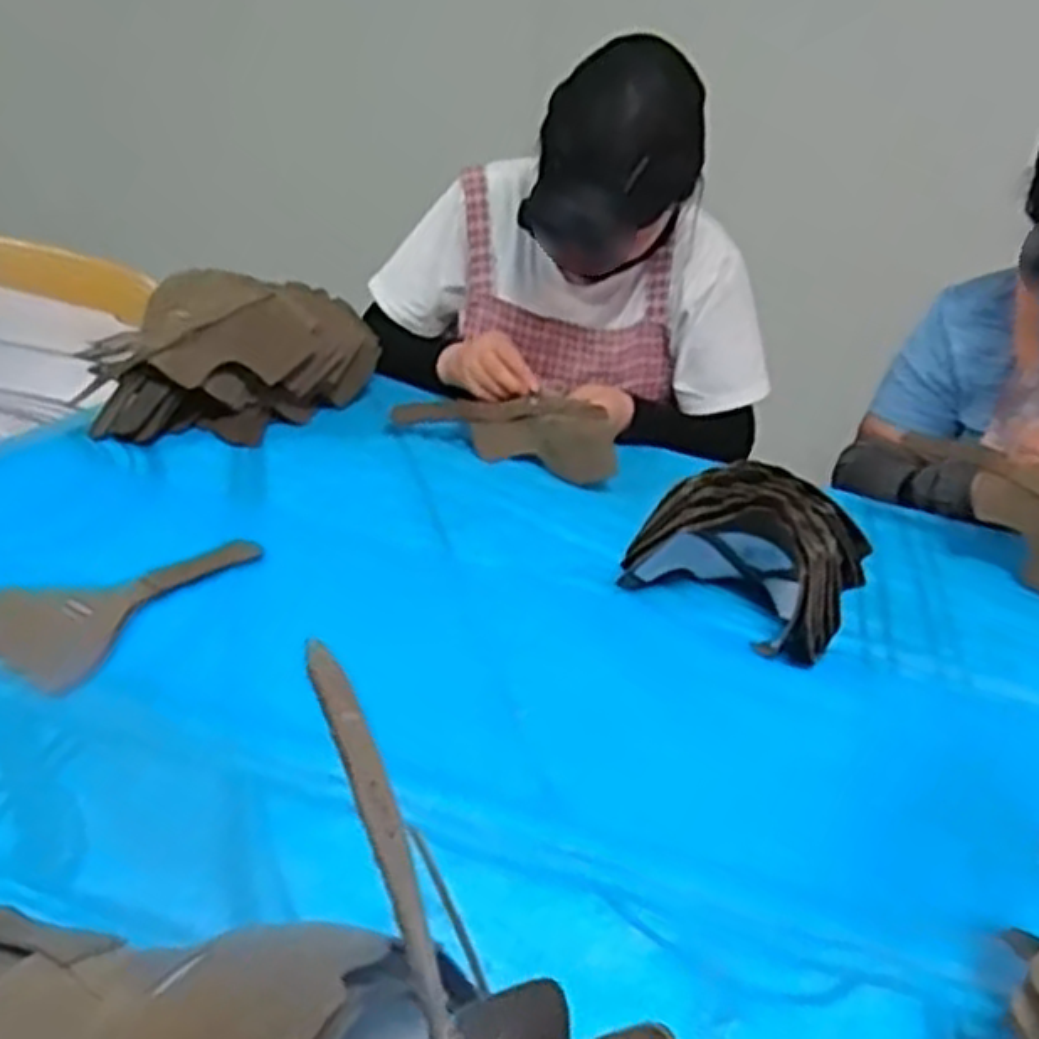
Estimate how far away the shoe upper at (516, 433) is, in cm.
103.8
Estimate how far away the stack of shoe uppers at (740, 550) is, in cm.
80.5
